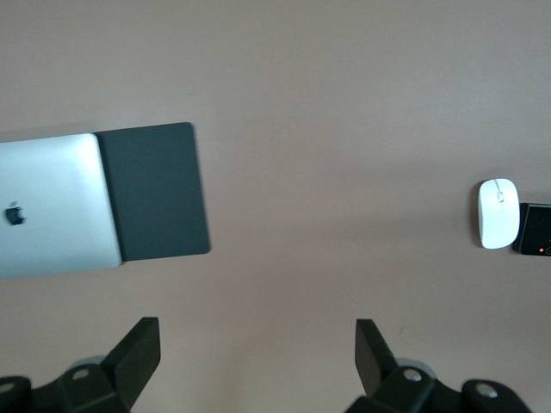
Query: distance from camera to the phone at (x=535, y=229)?
(A) 529 mm
(B) 1114 mm
Result: A
Query: How far away from the viewer does the surface at (x=18, y=169) sit?
(A) 503 mm
(B) 293 mm
Result: A
Query: What is the depth value of the mouse at (x=497, y=213)?
(A) 1108 mm
(B) 511 mm
Result: B
Query: Length of the straight line joining the mouse at (x=497, y=213) and the phone at (x=535, y=229)?
(A) 134 mm
(B) 80 mm
Result: B
Query: Quick one: depth of the surface at (x=425, y=169)?
(A) 520 mm
(B) 1590 mm
(C) 910 mm
Result: A
